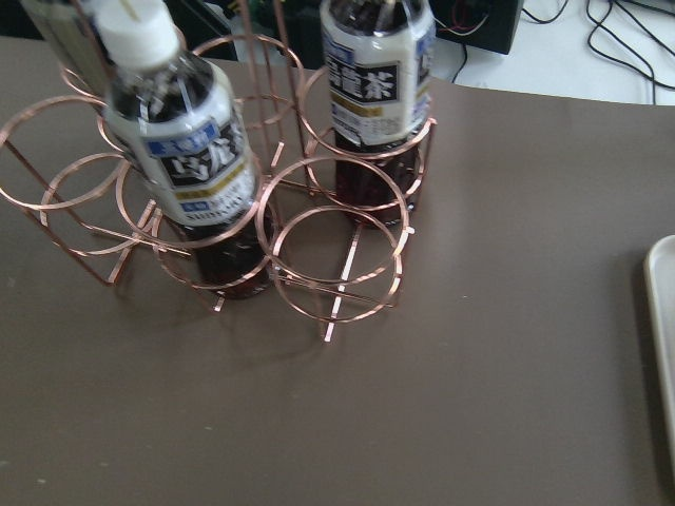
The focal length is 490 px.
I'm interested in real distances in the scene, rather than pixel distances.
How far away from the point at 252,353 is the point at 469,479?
172 millimetres

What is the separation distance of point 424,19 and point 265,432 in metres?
0.275

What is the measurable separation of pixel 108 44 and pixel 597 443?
1.210ft

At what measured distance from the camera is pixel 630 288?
0.380 metres

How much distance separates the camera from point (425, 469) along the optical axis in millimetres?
326

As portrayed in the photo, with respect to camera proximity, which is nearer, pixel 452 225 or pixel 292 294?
pixel 292 294

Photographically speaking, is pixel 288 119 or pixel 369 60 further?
pixel 288 119

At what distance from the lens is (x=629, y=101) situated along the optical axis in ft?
1.987

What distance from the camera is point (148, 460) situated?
0.331 metres

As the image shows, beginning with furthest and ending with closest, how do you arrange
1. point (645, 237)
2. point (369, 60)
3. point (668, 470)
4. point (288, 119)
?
point (288, 119), point (645, 237), point (668, 470), point (369, 60)

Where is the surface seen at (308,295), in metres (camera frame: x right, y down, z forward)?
(-0.023, 0.031, 0.382)

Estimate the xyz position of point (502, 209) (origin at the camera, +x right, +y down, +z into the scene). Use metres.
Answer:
(0.139, -0.039, 0.414)

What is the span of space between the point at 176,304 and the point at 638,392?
34.4 centimetres

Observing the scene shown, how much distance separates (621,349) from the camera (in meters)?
0.358

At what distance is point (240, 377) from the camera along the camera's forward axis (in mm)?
355

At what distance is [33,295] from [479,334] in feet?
1.140

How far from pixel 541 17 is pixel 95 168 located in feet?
1.992

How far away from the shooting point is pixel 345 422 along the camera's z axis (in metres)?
0.340

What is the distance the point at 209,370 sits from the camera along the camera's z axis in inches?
14.08

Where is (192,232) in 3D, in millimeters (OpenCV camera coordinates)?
(-87, -14, 293)

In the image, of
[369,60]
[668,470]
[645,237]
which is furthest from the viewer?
[645,237]

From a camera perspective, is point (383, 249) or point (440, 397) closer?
point (440, 397)

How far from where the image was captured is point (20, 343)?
36.9 cm
